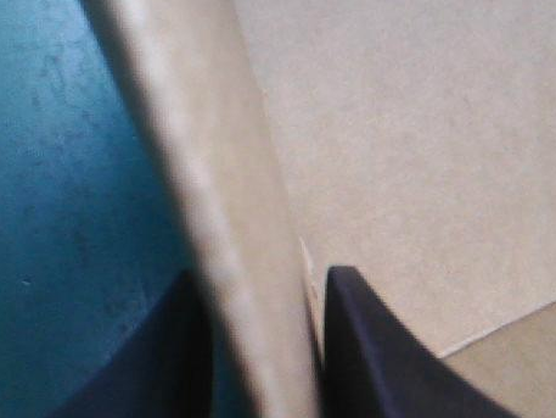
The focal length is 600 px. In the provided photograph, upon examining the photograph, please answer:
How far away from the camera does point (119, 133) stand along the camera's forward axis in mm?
264

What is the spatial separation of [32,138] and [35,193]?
0.023 m

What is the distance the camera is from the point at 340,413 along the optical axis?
0.108 m

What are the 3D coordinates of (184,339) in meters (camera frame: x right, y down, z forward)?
(-0.014, 0.019, 0.091)

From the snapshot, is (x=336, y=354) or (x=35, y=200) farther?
(x=35, y=200)

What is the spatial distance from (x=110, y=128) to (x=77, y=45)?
0.039 meters

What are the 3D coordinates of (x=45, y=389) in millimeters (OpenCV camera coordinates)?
(-98, 76, 262)

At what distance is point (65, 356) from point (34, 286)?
3.3 cm

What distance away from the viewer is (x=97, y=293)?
0.266 meters

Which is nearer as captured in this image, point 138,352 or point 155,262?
point 138,352

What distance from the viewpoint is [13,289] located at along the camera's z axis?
256 millimetres

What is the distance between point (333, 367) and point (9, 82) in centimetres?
20.4

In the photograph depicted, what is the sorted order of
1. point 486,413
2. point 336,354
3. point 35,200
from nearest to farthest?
point 486,413, point 336,354, point 35,200

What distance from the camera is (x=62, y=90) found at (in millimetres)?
256

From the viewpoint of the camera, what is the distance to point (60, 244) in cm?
26.0

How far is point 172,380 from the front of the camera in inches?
3.21

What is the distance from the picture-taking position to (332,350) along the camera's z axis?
0.110m

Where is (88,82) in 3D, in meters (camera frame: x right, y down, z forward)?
(-0.083, -0.056, 0.259)

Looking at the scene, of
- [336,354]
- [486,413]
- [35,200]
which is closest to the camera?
[486,413]

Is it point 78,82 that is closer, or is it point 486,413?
point 486,413

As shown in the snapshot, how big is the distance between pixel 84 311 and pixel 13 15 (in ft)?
0.428

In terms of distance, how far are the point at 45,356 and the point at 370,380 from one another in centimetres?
21.4

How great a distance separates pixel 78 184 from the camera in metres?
0.261
